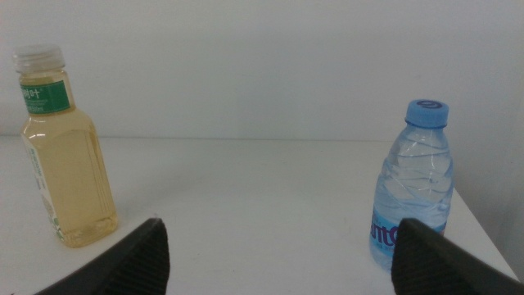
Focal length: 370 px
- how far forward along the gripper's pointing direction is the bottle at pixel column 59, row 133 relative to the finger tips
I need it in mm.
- approximately 223mm
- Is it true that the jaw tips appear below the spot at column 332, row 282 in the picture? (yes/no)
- no
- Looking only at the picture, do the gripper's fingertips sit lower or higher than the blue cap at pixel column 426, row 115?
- lower
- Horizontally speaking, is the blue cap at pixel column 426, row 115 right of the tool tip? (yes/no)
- yes
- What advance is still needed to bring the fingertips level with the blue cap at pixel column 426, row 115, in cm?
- approximately 18cm
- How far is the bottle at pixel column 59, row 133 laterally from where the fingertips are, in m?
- left by 0.19m
